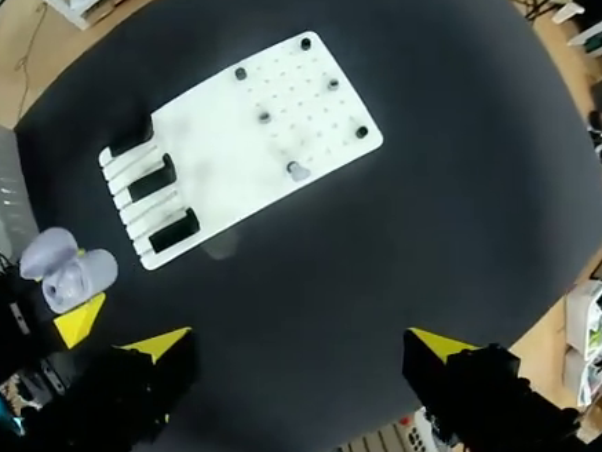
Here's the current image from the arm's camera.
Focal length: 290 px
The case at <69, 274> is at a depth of 10.9 cm.
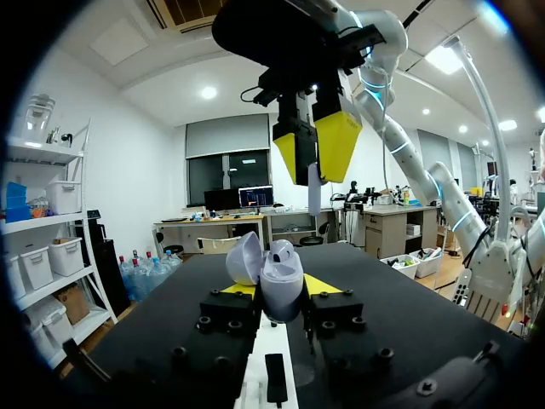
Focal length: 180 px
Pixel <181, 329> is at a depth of 23.5 cm.
